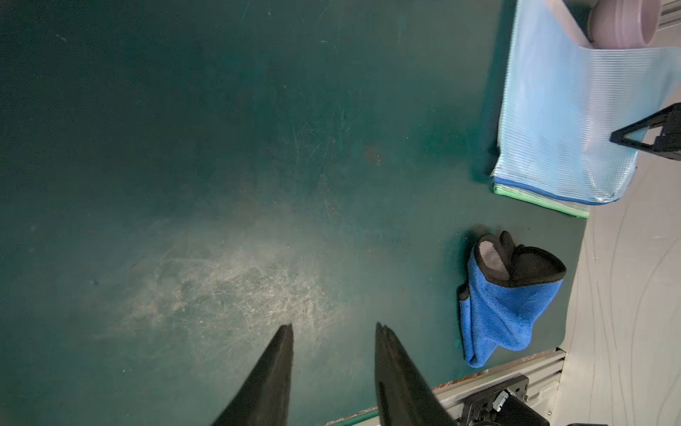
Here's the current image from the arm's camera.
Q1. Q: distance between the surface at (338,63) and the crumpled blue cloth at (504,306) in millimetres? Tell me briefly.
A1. Around 313 millimeters.

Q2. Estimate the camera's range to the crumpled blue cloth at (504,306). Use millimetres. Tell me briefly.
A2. The camera is 287 millimeters from the crumpled blue cloth at (504,306).

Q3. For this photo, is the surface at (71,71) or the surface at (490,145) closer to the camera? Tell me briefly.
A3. The surface at (71,71) sits closer.

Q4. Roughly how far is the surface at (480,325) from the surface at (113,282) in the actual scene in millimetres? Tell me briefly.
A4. 371 millimeters or so.

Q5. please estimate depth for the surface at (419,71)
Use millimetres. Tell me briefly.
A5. Roughly 239 millimeters from the viewpoint.

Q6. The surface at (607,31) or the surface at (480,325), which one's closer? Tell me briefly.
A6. The closer one is the surface at (480,325).

